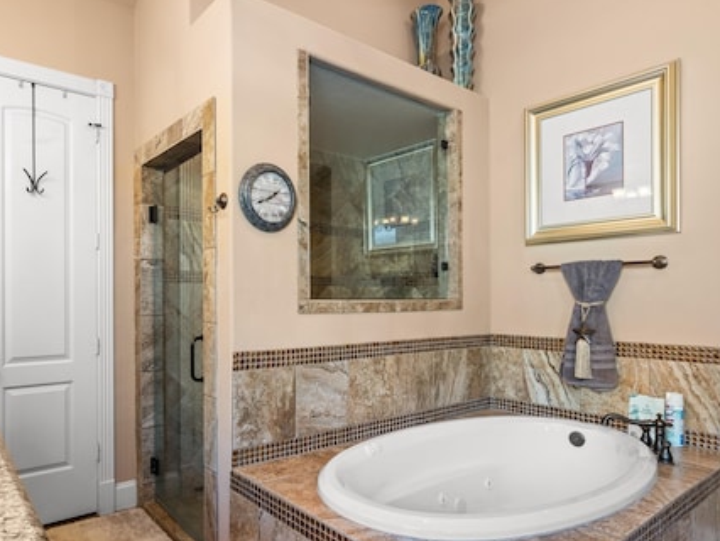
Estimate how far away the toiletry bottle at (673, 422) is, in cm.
227.0
